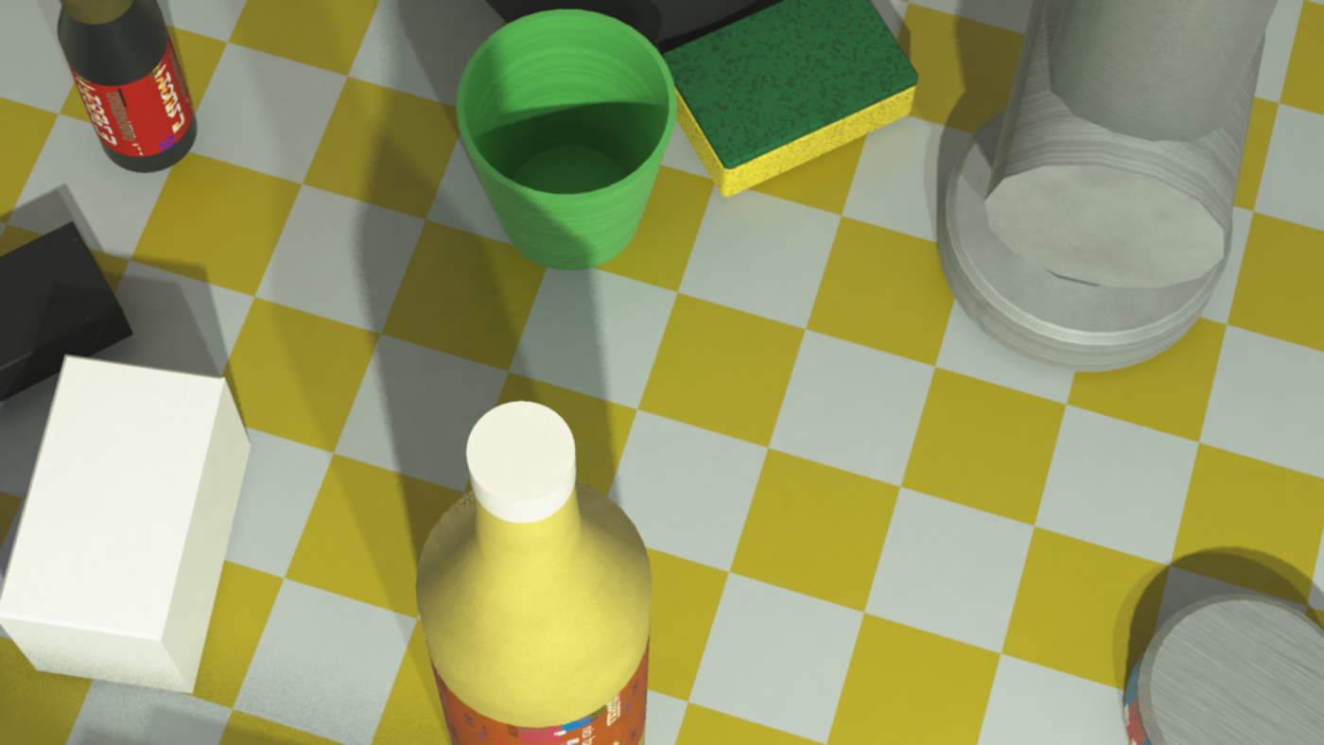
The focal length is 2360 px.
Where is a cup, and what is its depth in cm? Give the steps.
Pixel: (567, 131)
Edges: (526, 16), (628, 243)
Apparent size = sqrt((628 - 526)^2 + (243 - 16)^2) = 249 px
Physical size: about 10.6 cm
Distance = focal length * physical size / apparent size = 2360 * 10.6 / 249 = 100.5 cm
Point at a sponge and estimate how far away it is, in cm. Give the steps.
Pixel: (788, 87)
Edges: (683, 130), (892, 35)
Apparent size = sqrt((892 - 683)^2 + (130 - 35)^2) = 230 px
Physical size: about 10.0 cm
Distance = focal length * physical size / apparent size = 2360 * 10.0 / 230 = 102.6 cm
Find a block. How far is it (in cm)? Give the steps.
Pixel: (126, 524)
Edges: (88, 677), (160, 368)
Apparent size = sqrt((160 - 88)^2 + (677 - 368)^2) = 317 px
Physical size: about 12.5 cm
Distance = focal length * physical size / apparent size = 2360 * 12.5 / 317 = 93.1 cm
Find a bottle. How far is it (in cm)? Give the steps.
Pixel: (535, 596)
Edges: (417, 573), (650, 573)
Apparent size = 650 - 417 = 233 px
Physical size: about 7.4 cm
Distance = focal length * physical size / apparent size = 2360 * 7.4 / 233 = 75.0 cm
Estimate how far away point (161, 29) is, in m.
0.954
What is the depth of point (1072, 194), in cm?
88.1
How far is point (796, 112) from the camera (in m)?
1.007
